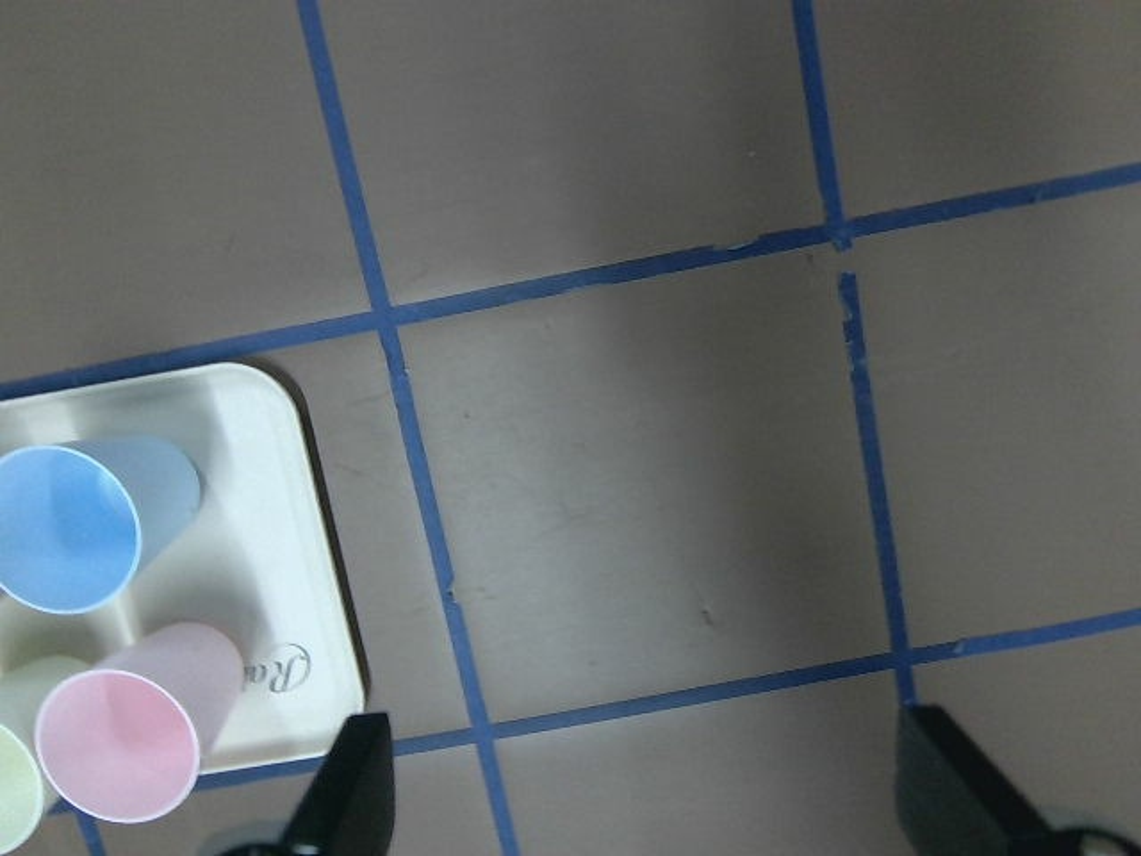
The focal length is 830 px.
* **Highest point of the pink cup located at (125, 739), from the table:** 0.088 m
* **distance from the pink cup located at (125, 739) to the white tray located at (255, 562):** 0.106 m
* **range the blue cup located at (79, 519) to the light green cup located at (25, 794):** 0.134 m
